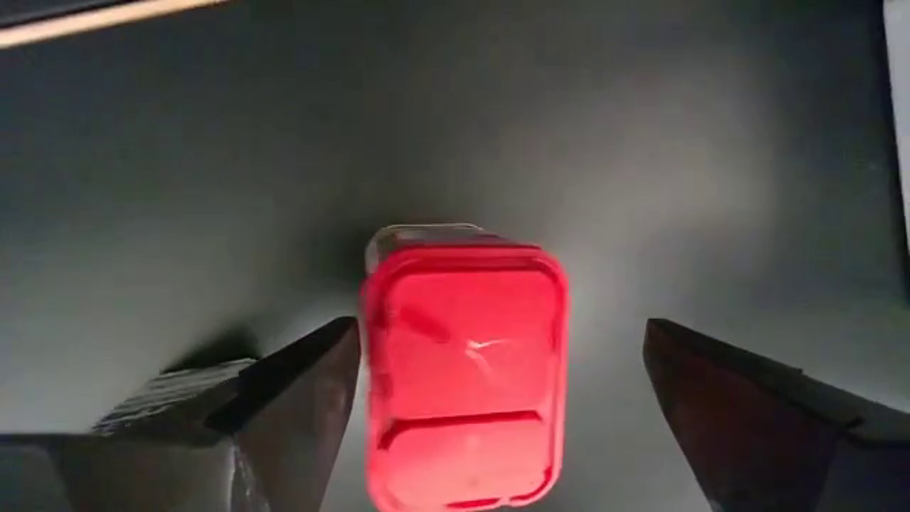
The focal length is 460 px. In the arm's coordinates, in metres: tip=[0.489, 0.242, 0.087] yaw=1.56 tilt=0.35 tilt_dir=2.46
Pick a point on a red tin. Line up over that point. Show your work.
Red tin: at (465, 373)
Where the gripper would land: (500, 331)
Offset right in the image: about -0.009 m
Offset up in the image: about -0.010 m
Image right, in the arm's axes = (cos(yaw), sin(yaw)) = (cos(1.56), sin(1.56)) = (0.011, 1.000)
Image up, in the arm's axes = (-sin(yaw), cos(yaw)) = (-1.000, 0.011)
Move = offset right * image right + offset up * image up = -0.009 * (0.011, 1.000) + (-0.010) * (-1.000, 0.011) = (0.010, -0.009) m
New position = tip + move = (0.489, 0.242) + (0.010, -0.009) = (0.499, 0.233) m
Length of the move = sqrt(0.010^2 + (-0.009)^2) = 0.013 m
Lined up before the move (within 0.02 m)? 0.013 < 0.02, so yes
